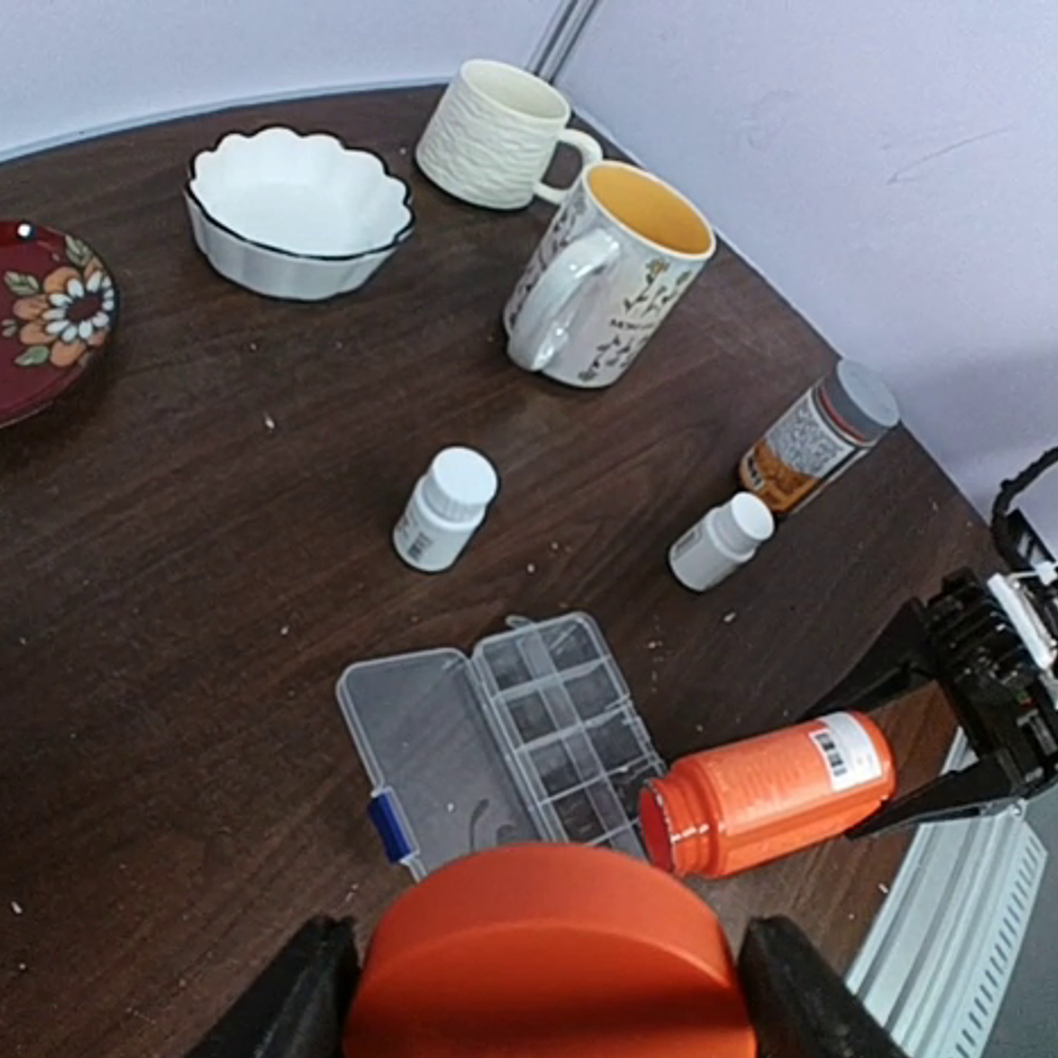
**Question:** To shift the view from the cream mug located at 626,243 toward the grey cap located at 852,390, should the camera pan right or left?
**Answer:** Right

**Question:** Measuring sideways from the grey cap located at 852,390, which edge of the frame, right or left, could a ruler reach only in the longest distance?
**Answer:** Left

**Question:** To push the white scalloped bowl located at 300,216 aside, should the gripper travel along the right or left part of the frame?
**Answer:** Left

